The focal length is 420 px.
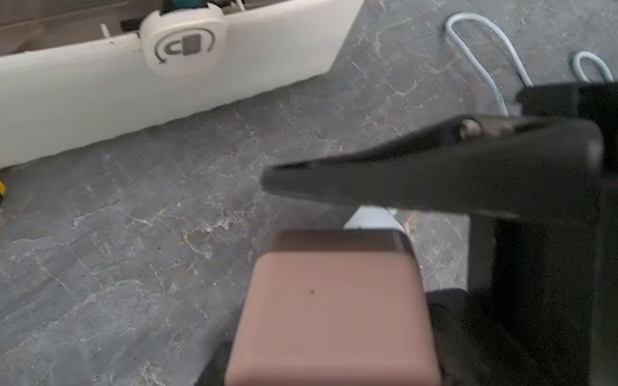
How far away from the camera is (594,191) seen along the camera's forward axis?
0.09 metres

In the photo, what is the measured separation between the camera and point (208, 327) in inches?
13.02

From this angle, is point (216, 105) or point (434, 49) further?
point (434, 49)

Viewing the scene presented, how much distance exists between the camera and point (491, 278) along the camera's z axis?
141 millimetres

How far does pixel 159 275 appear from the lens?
0.33 meters

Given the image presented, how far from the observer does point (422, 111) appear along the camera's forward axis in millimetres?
439

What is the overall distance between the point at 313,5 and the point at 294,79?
0.12m

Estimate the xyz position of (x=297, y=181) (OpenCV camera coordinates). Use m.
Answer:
(-0.003, -0.003, 0.107)

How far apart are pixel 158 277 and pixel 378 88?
0.884 ft

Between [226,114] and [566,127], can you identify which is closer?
[566,127]

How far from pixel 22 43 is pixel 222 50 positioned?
106 millimetres

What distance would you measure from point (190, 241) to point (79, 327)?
89mm

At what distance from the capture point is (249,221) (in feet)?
1.19

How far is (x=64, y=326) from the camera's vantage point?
311 mm

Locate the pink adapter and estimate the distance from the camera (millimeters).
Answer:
(333,339), 84 millimeters

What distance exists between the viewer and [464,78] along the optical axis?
1.529ft

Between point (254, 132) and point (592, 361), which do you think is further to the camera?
point (254, 132)

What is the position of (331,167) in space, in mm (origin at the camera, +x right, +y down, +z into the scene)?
(6, -7, 104)
